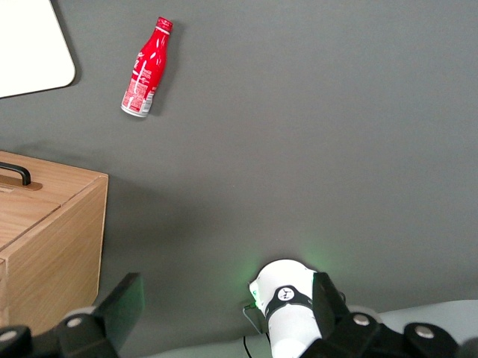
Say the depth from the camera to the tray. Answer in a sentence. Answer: The estimated depth of the tray from the camera is 55.5cm.
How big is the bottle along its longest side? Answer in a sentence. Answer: The longest side of the bottle is approximately 18.6cm.
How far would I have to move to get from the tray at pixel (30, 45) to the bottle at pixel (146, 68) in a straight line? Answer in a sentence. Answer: Measured in 3D, the distance from the tray to the bottle is 24.2cm.
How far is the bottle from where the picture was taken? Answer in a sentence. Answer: The bottle appears at a camera distance of 53.1cm.
